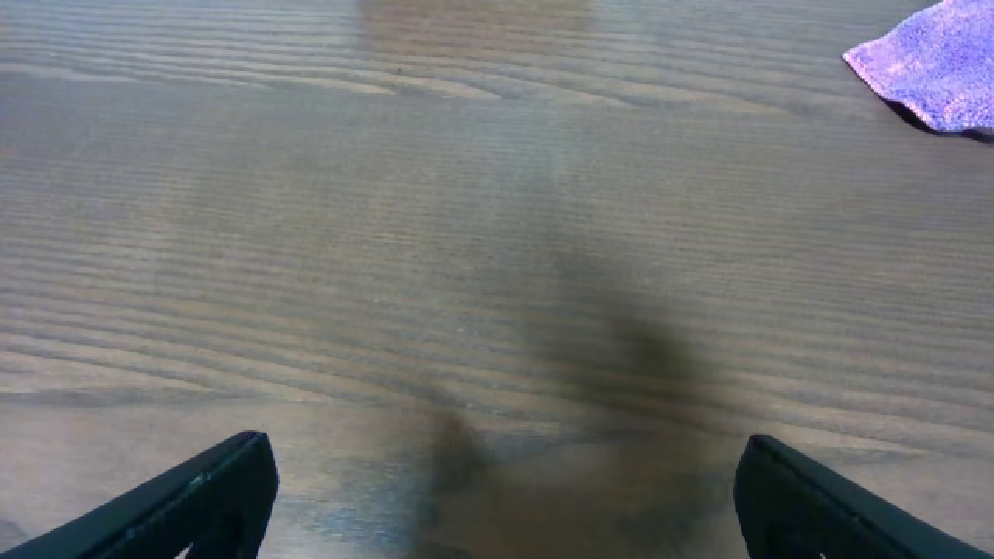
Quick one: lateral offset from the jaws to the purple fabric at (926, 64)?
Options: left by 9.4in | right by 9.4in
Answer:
right by 9.4in
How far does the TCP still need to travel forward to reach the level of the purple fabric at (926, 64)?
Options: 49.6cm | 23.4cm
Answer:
23.4cm
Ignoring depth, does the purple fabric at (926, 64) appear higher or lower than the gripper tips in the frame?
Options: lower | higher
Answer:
higher
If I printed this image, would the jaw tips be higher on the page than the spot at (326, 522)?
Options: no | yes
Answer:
yes
